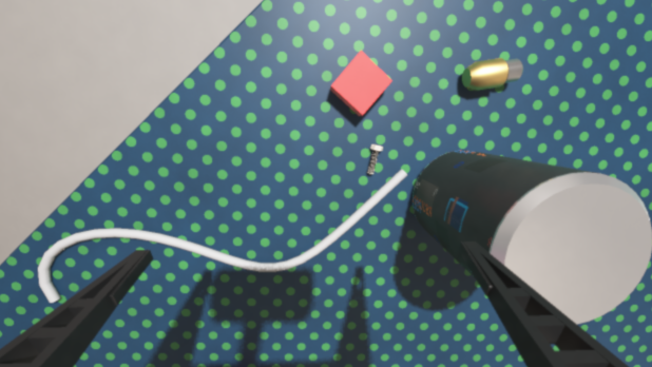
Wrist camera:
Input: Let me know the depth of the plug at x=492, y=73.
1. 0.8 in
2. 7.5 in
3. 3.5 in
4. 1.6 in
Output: 2
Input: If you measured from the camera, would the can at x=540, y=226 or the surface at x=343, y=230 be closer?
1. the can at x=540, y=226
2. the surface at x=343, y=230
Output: 1
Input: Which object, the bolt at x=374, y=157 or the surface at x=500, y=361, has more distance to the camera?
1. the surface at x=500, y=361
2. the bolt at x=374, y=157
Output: 1
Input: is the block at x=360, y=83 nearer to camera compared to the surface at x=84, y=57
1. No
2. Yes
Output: 2
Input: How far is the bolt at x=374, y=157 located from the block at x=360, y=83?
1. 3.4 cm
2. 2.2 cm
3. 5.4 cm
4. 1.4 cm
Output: 3
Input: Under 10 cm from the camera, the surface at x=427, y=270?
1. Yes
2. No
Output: 2
